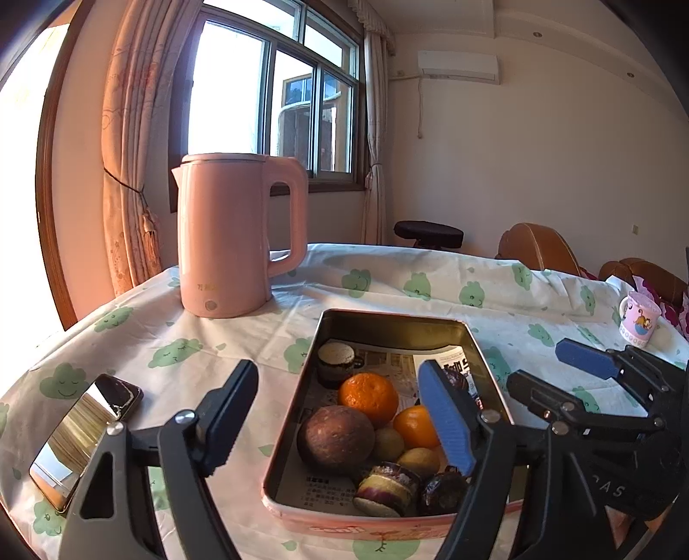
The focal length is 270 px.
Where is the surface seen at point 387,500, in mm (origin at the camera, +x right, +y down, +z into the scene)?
(26, 107, 104)

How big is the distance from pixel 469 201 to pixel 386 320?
7.867 feet

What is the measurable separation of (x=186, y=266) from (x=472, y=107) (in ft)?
8.791

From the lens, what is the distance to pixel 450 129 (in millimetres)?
1954

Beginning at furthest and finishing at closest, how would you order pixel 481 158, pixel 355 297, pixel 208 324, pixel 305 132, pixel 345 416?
1. pixel 481 158
2. pixel 305 132
3. pixel 355 297
4. pixel 208 324
5. pixel 345 416

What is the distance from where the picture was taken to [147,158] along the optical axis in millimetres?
614

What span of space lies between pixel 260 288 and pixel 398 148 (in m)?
2.487

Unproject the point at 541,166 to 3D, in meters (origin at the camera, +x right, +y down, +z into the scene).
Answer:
(1.875, -1.174, 1.644)

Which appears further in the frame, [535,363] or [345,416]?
[535,363]

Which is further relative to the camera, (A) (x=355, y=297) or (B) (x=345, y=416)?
(A) (x=355, y=297)

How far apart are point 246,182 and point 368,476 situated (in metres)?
0.319

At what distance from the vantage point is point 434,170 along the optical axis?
219.2 centimetres

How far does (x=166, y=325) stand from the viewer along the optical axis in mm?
298

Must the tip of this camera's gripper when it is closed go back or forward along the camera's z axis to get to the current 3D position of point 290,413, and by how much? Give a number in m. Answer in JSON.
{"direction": "forward", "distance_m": 0.019}

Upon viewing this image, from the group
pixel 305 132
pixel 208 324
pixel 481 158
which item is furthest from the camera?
pixel 481 158

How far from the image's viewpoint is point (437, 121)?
1.978 meters

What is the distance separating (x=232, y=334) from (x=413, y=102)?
8.907 ft

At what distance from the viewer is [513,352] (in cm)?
26.8

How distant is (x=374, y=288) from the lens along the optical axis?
0.392m

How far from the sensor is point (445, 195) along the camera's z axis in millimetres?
2231

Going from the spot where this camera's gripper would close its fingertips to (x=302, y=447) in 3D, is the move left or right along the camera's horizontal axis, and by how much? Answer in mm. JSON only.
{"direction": "left", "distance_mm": 20}

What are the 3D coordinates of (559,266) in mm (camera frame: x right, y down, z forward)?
(1140, -148, 985)

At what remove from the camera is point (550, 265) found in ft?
3.297

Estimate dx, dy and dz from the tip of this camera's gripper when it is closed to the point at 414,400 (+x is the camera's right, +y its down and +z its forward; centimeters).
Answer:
(6.8, 5.8, 8.0)

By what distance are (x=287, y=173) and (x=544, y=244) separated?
56.14 inches

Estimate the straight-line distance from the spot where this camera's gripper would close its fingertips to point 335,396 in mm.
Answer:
100

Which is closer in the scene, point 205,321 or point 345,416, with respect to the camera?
point 345,416
